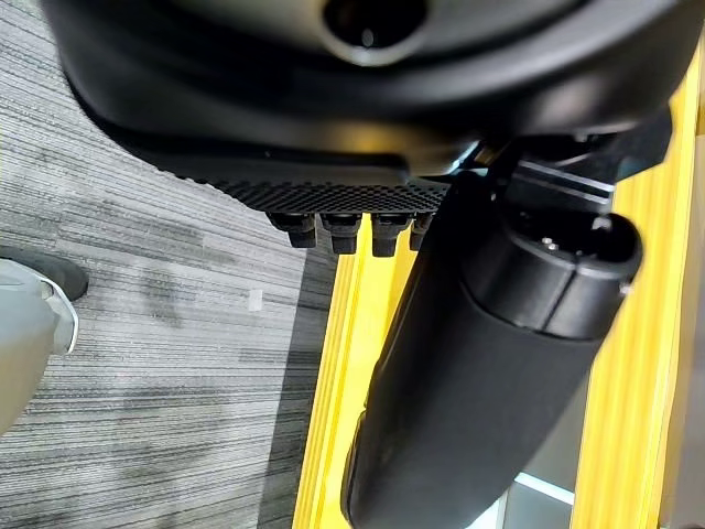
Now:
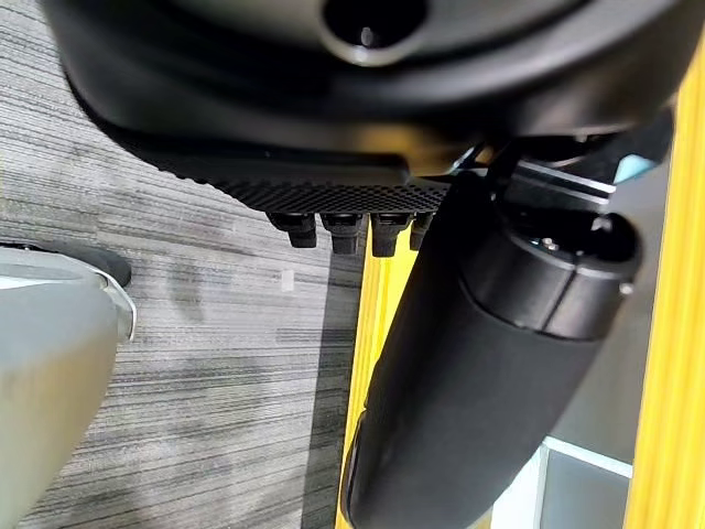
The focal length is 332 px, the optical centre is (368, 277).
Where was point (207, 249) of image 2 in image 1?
[173, 264]
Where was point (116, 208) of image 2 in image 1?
[80, 217]
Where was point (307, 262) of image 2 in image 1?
[278, 283]
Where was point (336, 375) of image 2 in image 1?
[300, 398]
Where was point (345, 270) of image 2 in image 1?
[315, 292]
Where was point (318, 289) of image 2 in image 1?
[287, 310]
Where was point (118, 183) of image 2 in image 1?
[84, 192]
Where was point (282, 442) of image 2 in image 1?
[237, 468]
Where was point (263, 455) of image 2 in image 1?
[215, 482]
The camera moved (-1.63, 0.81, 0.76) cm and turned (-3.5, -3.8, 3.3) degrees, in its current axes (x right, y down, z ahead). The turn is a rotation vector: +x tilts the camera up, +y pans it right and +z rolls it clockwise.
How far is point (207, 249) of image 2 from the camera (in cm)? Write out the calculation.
Match in image 1: (173, 264)
Lens distortion: small
With the camera's turn undone = (173, 264) rotated by (3.5, 3.8, -3.3) degrees = (200, 255)
Shift in x = 200 − 207 = -7 px, too small to triangulate
Depth by eye ≈ 57.2 cm
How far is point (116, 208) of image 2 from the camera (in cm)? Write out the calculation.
Match in image 1: (80, 217)
Lens distortion: small
With the camera's turn undone = (80, 217) rotated by (3.5, 3.8, -3.3) degrees = (110, 215)
Shift in y = 215 − 208 = 7 px, too small to triangulate
Depth by eye ≈ 49.2 cm
